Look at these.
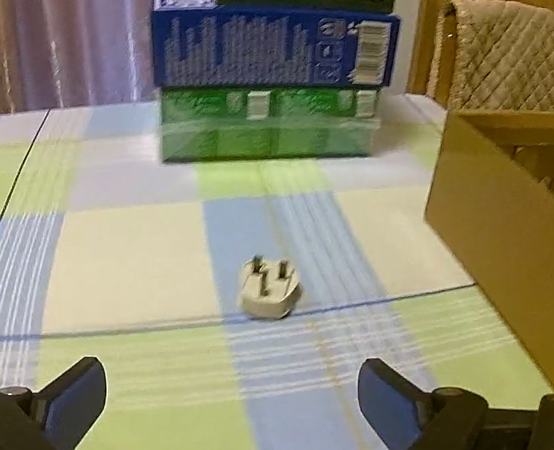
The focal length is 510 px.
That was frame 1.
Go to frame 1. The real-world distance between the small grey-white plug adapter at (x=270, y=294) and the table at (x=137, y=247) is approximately 0.14 m.
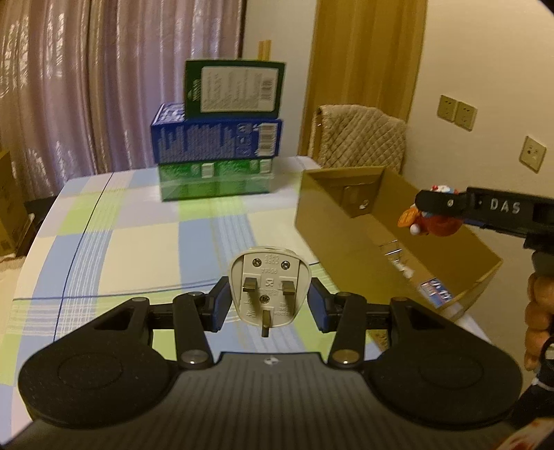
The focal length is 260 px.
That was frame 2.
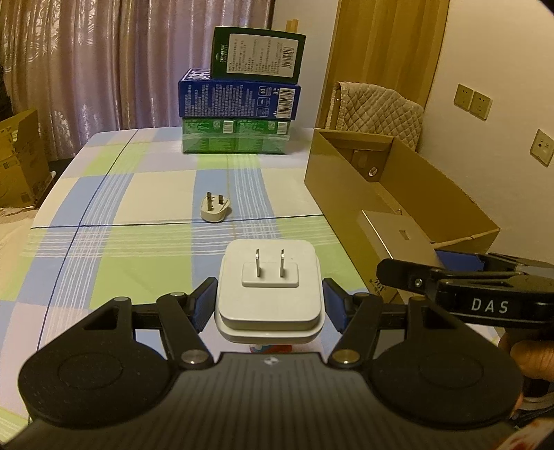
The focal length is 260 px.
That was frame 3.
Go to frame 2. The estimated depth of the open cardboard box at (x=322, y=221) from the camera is 0.42 m.
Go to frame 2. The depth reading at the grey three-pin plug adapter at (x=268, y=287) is 0.13 m.
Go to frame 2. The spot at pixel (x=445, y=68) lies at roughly 0.68 m from the camera.
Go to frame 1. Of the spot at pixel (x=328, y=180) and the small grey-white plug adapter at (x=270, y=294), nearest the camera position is the small grey-white plug adapter at (x=270, y=294).
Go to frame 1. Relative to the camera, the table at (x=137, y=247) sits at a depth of 0.46 m.
